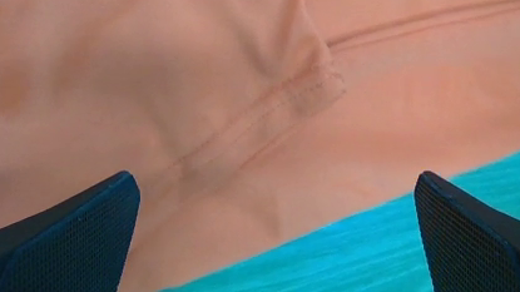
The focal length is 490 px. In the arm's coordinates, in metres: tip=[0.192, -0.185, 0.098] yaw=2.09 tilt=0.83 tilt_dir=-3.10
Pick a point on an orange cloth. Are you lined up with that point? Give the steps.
Orange cloth: at (267, 15)
Where the gripper would land if it went straight down: (194, 136)
Offset right in the image ≈ 0.036 m
Offset up in the image ≈ 0.055 m
Image right, in the arm's axes = (cos(yaw), sin(yaw)) = (cos(2.09), sin(2.09)) = (-0.496, 0.868)
Image up, in the arm's axes = (-sin(yaw), cos(yaw)) = (-0.868, -0.496)
Move = offset right · image right + offset up · image up = 0.036 · (-0.496, 0.868) + 0.055 · (-0.868, -0.496) = (-0.066, 0.004) m
Target = tip + move = (0.192, -0.185) + (-0.066, 0.004) = (0.126, -0.181) m
Distance to move = √((-0.066)² + 0.004²) = 0.066 m
Lined up (within 0.02 m)? 0.066 ≥ 0.02, so no
